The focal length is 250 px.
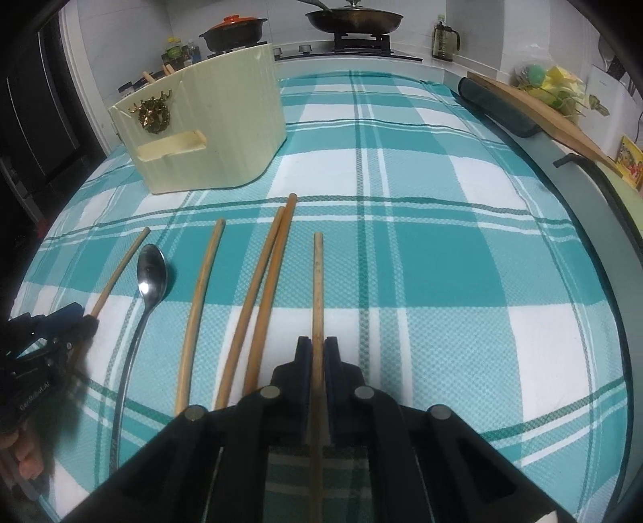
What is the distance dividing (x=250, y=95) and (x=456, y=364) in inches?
9.64

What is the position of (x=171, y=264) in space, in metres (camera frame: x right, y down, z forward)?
(-0.113, -0.011, 0.168)

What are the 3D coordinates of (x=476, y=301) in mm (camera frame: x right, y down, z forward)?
(98, 14, 129)

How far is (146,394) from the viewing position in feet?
0.371

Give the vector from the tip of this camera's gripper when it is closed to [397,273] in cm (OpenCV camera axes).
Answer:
(4.8, -4.0, 1.6)

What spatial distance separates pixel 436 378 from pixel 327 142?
0.245 m

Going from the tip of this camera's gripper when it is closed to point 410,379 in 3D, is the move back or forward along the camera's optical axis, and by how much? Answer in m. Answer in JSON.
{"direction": "back", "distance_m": 0.018}

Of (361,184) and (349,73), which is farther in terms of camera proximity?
(349,73)

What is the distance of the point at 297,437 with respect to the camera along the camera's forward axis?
0.208 feet

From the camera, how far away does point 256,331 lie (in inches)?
5.18

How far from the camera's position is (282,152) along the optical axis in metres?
0.240

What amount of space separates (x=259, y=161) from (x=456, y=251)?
0.185 m

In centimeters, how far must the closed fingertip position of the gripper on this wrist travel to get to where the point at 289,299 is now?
3.3

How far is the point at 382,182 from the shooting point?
19.5 cm

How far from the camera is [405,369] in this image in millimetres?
114

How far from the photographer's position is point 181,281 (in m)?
0.158

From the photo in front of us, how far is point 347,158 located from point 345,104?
0.613ft

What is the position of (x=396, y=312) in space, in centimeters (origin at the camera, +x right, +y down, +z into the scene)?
(4.4, 1.9, 13.2)

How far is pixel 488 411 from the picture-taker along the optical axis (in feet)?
0.306

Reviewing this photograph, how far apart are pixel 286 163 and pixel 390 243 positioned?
0.137 meters

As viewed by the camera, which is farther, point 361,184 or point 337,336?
point 361,184

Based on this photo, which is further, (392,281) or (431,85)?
(431,85)

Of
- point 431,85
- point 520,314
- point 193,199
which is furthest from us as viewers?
point 431,85

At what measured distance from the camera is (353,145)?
234 mm

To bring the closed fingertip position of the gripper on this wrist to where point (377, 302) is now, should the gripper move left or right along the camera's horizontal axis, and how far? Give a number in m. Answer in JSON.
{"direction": "right", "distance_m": 0.033}

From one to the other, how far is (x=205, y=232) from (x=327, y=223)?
9.7cm

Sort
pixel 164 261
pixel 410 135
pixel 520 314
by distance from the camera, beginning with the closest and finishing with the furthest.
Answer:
pixel 520 314 → pixel 164 261 → pixel 410 135
